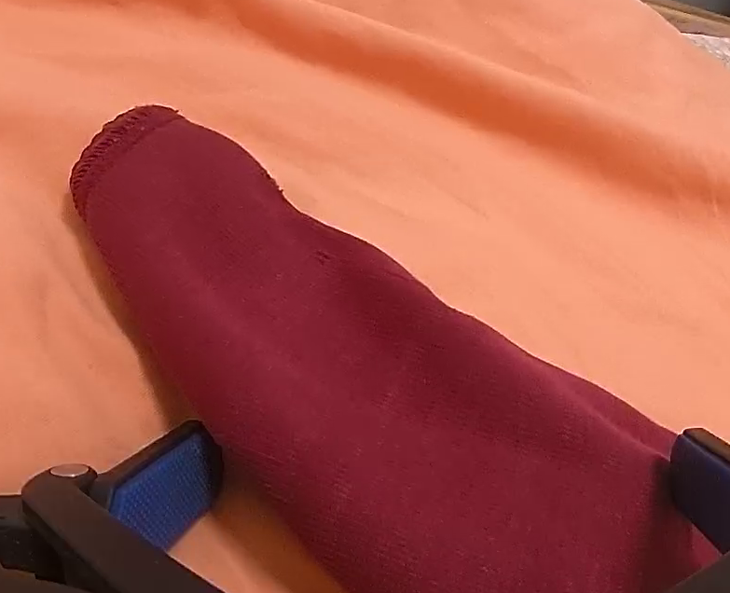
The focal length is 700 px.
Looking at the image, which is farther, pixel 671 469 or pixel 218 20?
pixel 218 20

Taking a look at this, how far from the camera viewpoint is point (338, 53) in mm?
282

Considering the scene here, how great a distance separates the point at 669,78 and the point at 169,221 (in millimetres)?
342

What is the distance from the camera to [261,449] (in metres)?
0.136

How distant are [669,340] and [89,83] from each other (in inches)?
8.85

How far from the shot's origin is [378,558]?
12.7cm

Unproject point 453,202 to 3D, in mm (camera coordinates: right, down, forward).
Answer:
(32, -34, 249)

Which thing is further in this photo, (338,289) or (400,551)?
(338,289)

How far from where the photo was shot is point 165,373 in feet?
0.510

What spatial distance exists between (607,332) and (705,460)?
109mm

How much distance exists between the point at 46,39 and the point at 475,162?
0.179 meters

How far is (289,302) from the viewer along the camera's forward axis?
158mm

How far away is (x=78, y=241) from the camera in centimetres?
17.6

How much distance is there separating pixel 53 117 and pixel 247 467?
0.138 m

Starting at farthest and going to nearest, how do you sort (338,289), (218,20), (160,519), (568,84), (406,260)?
(568,84) → (218,20) → (406,260) → (338,289) → (160,519)

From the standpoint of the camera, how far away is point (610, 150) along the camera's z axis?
0.293 m

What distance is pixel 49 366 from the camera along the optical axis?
14.5 centimetres

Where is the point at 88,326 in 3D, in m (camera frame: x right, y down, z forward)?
(-0.067, 0.008, 0.158)

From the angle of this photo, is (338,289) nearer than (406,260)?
Yes

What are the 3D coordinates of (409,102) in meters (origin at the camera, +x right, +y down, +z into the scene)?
(0.018, -0.082, 0.287)

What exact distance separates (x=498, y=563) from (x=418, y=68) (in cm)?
22.2

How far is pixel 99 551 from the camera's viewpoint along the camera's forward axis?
0.260 feet

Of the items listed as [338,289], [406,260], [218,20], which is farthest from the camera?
[218,20]
